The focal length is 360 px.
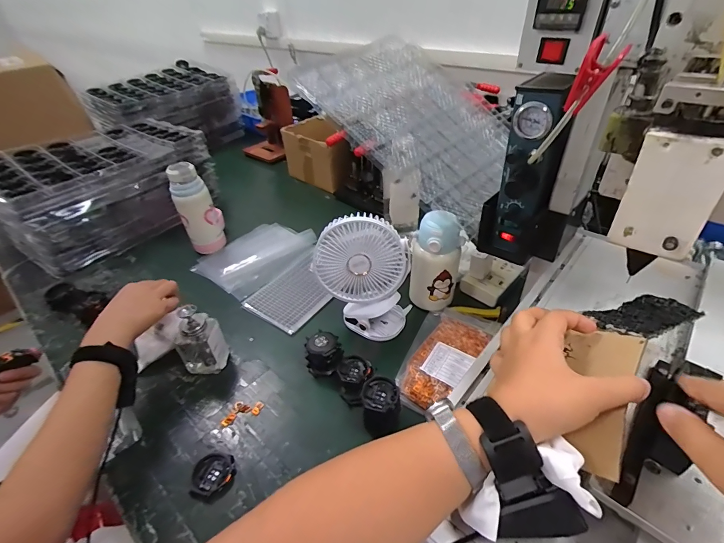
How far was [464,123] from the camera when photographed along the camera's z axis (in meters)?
0.76

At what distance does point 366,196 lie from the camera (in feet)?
3.26

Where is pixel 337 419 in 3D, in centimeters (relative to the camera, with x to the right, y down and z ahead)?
(-3.5, 21.2, 52.2)

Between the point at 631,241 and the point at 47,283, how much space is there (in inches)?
39.47

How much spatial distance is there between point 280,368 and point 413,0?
49.21 inches

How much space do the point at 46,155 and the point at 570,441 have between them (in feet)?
3.65

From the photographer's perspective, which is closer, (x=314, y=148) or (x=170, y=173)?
(x=170, y=173)

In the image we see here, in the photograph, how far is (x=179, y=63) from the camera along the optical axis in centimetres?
156.6

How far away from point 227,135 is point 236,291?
957 millimetres

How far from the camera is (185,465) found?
467mm

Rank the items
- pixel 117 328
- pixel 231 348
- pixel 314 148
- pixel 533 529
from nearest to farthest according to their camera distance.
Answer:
pixel 533 529
pixel 117 328
pixel 231 348
pixel 314 148

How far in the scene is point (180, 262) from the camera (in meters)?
0.82

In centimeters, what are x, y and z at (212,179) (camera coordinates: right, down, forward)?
(-42.6, -26.3, 103.7)

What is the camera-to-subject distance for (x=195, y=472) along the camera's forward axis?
1.496 ft

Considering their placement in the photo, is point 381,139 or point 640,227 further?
point 381,139

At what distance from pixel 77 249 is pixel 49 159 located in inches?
9.04

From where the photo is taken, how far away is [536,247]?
0.53 meters

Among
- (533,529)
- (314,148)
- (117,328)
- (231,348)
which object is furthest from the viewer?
(314,148)

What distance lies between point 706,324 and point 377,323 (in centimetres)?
43.0

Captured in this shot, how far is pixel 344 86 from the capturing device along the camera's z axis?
2.233ft

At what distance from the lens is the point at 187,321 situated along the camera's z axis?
535mm

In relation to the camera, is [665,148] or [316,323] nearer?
[665,148]

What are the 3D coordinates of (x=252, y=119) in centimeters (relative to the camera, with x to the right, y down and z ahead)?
(-45.2, -62.5, 150.1)
